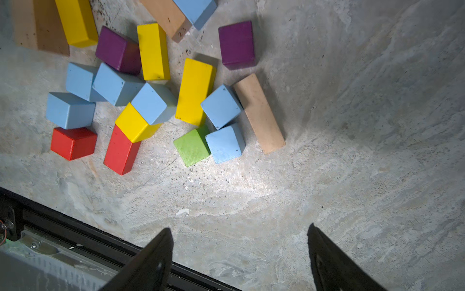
Query: After a quarter turn counterclockwise, is the light sky-blue matte brick at <154, 102> below or above the wooden block at <249, 91>?
Result: Below
Query: If the blue block at <70, 111> and the wooden block at <249, 91> are sorted by x with reverse=False, which ends up last, the blue block at <70, 111> or the wooden block at <249, 91>?
Result: The wooden block
Query: If a tag for the gripper must sit beside it facing the light sky-blue matte brick at <154, 102>, should it go on the gripper's right or left side?
Result: Left
Query: If the image is cropped to the columns between its right edge and the blue block at <70, 111>'s center, is the light blue cube at <225, 141>'s center inside the crop?
Result: Yes
